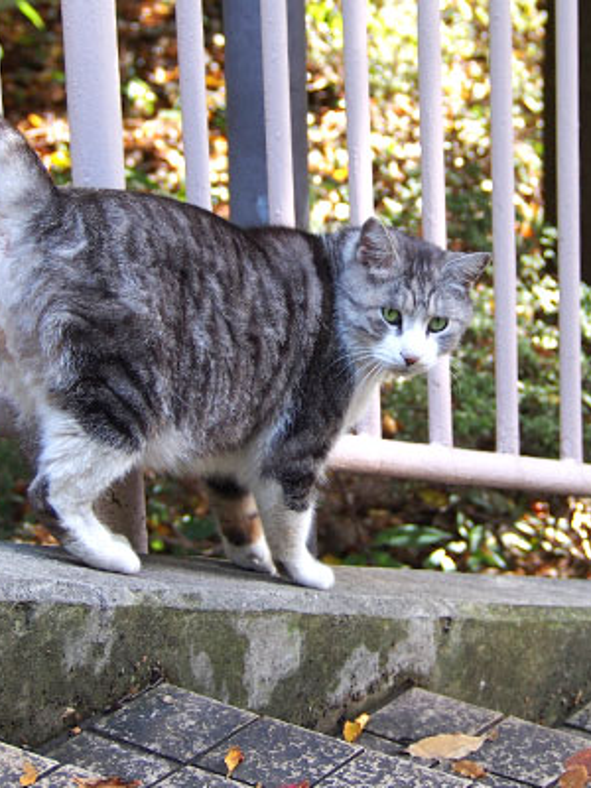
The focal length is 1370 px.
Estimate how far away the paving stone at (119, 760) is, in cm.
191.7
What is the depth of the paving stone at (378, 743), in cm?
234.7
